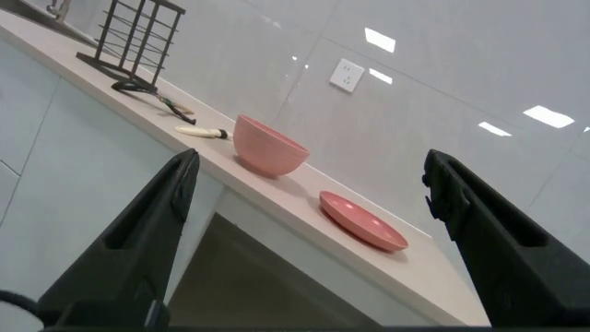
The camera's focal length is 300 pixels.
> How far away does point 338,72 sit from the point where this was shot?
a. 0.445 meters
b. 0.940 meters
b.
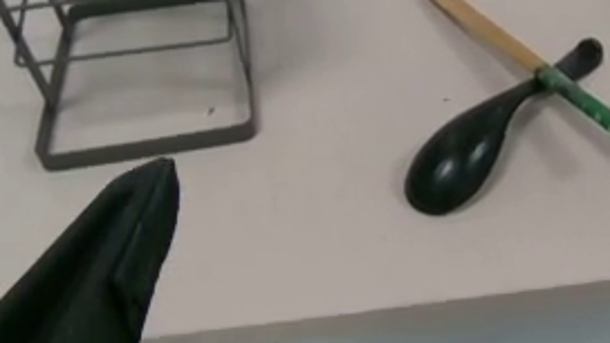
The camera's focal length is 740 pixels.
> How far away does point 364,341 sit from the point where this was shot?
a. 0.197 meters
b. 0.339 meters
b.
